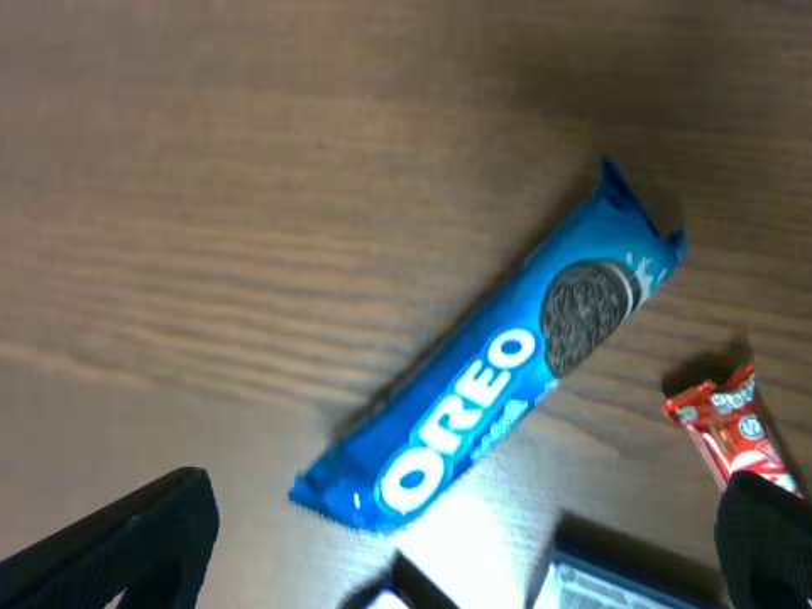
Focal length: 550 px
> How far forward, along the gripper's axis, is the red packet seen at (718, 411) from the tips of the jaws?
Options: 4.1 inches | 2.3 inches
4.1 inches
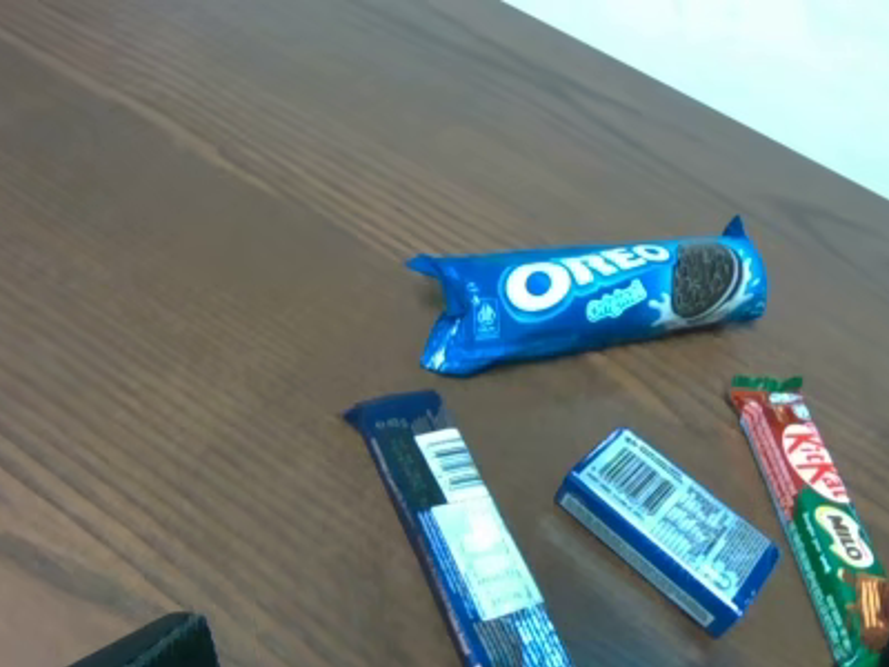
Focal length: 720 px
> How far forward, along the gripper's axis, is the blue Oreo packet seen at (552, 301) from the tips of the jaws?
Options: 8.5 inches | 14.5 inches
8.5 inches
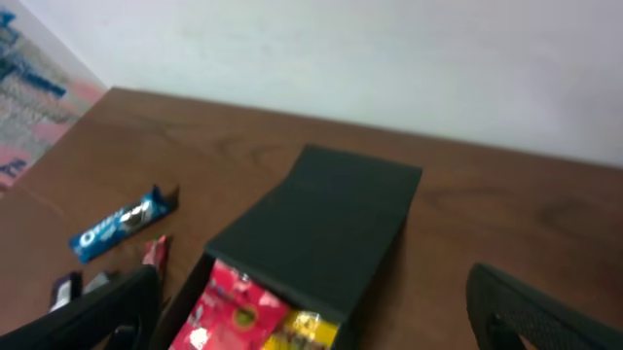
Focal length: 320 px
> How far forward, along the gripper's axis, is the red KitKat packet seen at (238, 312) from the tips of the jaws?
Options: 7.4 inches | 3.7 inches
7.4 inches
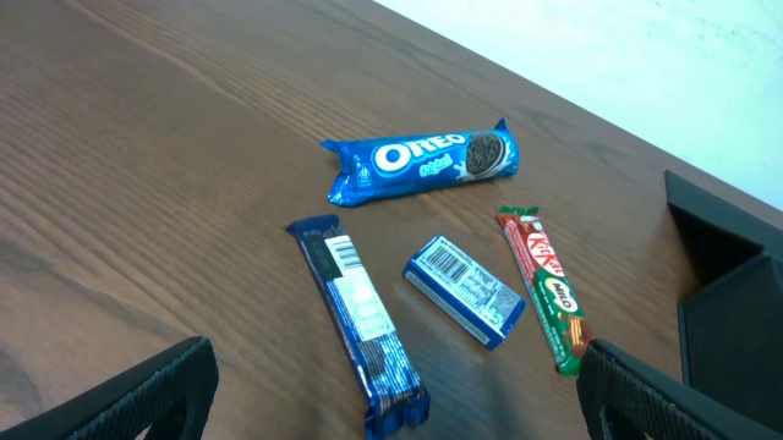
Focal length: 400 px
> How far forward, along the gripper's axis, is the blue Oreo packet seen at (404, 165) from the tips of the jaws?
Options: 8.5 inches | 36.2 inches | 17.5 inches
8.5 inches
